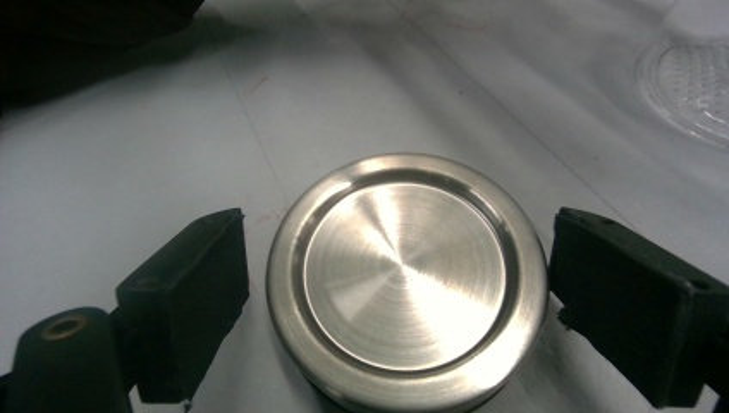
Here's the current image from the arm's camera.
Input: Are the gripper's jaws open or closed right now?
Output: Open, with the jaws apart
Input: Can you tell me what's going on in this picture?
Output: A round, shiny brushed-metal lid sits between two dark gripper jaws, above a pale, creased surface. Part of a clear, textured round object shows at the right edge, and something dark fills the top left corner.
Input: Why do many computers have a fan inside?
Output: The fan moves air through the computer to keep its parts from overheating.
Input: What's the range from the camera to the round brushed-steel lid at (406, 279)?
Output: Roughly 9.5 centimetres.
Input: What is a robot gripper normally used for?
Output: It is used to grasp, hold and move objects.
